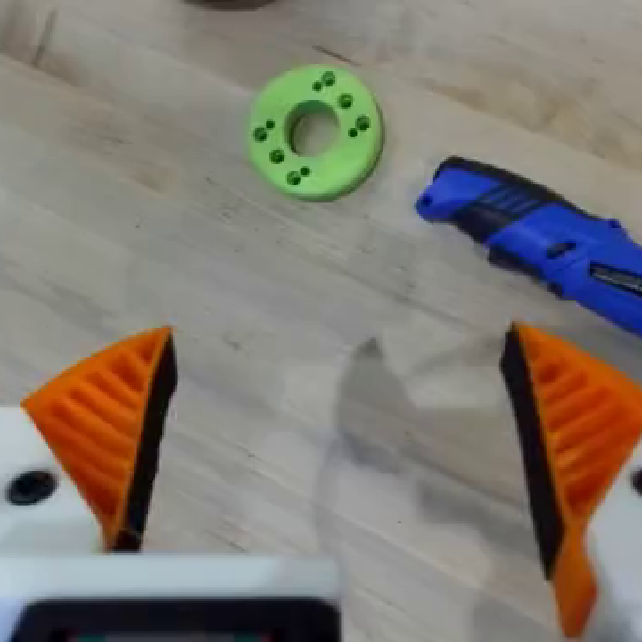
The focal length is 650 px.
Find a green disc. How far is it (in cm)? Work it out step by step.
Pixel: (316, 88)
Opposite edges: (248, 132), (382, 132)
Size in the image = 382 - 248 = 134 px
True size ≈ 9.0 cm
Distance from the camera = focal length * true size / size in the image = 650 * 9.0 / 134 = 43.7 cm
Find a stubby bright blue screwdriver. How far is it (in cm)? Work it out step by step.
Pixel: (566, 246)
Opposite edges: (587, 306), (624, 231)
Size in the image = sqrt((624 - 587)^2 + (306 - 231)^2) = 84 px
True size ≈ 4.8 cm
Distance from the camera = focal length * true size / size in the image = 650 * 4.8 / 84 = 37.1 cm
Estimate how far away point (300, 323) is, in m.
0.45
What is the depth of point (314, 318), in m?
0.45
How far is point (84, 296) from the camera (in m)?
0.48
